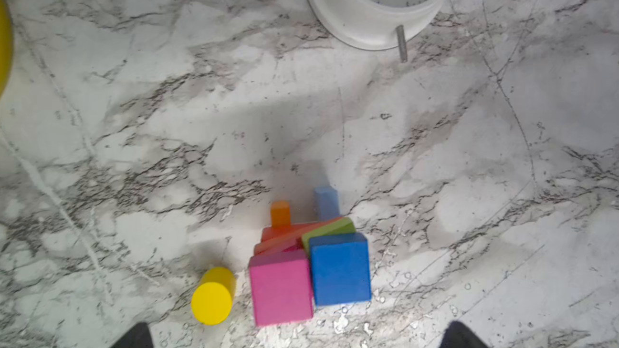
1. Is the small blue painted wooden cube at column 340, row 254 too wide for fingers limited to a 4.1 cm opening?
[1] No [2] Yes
[1]
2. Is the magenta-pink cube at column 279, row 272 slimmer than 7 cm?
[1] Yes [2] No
[1]
